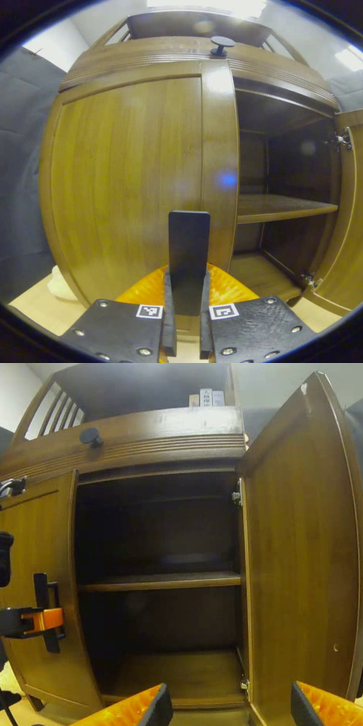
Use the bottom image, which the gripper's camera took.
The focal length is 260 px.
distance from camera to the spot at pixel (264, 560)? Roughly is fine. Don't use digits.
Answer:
thirty-one centimetres
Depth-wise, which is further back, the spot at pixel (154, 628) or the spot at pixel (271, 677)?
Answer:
the spot at pixel (154, 628)
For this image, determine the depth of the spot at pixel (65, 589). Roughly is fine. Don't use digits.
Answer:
thirty-seven centimetres
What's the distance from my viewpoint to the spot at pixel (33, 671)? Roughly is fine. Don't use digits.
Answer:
thirty-nine centimetres
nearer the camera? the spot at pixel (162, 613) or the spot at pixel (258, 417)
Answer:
the spot at pixel (162, 613)
